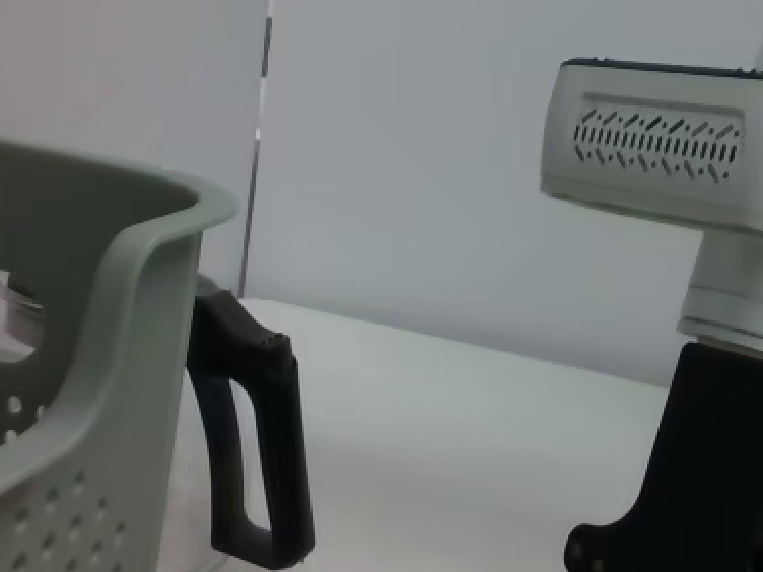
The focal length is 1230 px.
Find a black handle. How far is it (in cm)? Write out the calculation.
Pixel: (232, 349)
Edges: (235, 297), (262, 566)
Apparent span = sqrt((262 - 235)**2 + (566 - 297)**2) = 270 px
Actual span ~ 10.6 cm
Distance = focal length * actual span / apparent span = 1230 * 10.6 / 270 = 48.3 cm
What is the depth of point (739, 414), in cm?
38.7
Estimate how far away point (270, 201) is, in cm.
90.2
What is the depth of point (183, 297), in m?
0.295
